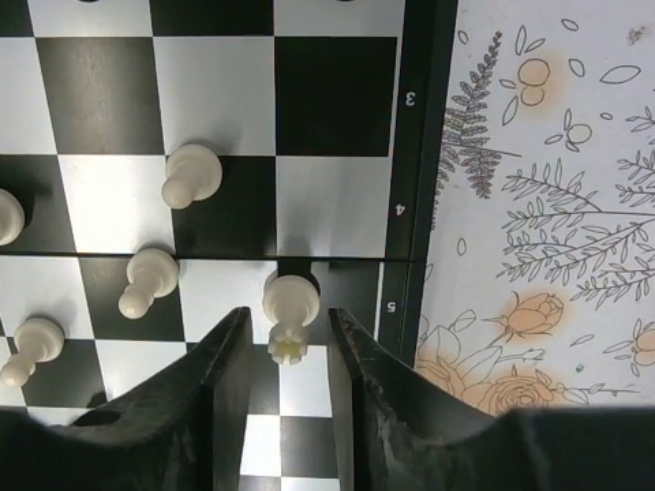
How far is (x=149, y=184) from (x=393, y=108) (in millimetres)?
72

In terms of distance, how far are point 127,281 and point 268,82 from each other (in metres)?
0.077

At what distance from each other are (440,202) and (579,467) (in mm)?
146

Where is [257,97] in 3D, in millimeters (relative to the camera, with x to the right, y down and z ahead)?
(-19, -40, 143)

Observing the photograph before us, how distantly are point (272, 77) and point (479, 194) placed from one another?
76 millimetres

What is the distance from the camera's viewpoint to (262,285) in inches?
6.62

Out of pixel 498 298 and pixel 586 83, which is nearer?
pixel 586 83

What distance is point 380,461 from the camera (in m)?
0.060

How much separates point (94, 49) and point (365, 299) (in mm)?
106

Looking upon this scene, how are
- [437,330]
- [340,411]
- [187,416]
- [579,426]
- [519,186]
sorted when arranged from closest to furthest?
1. [579,426]
2. [187,416]
3. [340,411]
4. [519,186]
5. [437,330]

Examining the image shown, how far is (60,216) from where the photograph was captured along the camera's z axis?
0.514ft

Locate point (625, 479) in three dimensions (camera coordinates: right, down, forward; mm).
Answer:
(18, 14, 32)

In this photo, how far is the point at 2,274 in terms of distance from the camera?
0.542ft

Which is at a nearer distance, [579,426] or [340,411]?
[579,426]

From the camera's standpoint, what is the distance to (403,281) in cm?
16.9

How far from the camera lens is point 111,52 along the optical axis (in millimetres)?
137

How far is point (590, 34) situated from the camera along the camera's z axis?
0.505 feet

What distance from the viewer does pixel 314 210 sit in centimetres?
15.8

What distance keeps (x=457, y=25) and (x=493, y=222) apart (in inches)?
2.46

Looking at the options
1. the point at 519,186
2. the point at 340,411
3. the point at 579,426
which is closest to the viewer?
the point at 579,426

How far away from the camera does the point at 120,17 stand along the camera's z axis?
0.439 ft

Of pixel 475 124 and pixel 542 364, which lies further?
pixel 542 364

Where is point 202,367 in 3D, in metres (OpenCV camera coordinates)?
(-0.023, 0.023, 0.098)
